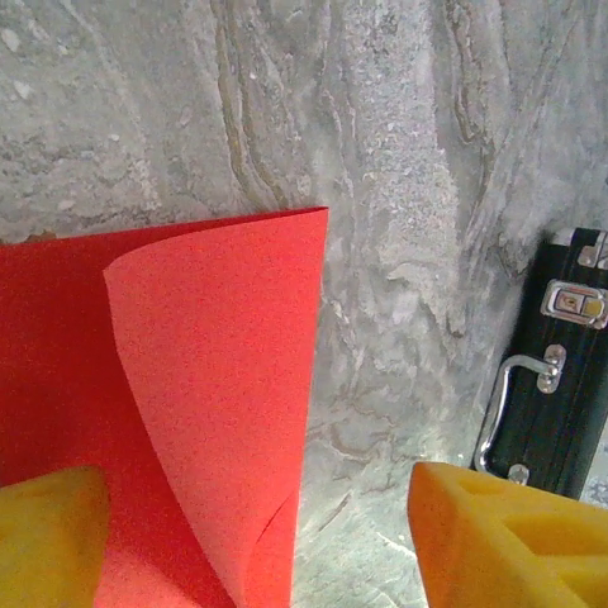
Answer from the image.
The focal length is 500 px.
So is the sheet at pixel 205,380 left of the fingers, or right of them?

Left.

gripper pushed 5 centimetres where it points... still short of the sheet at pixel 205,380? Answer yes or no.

No.

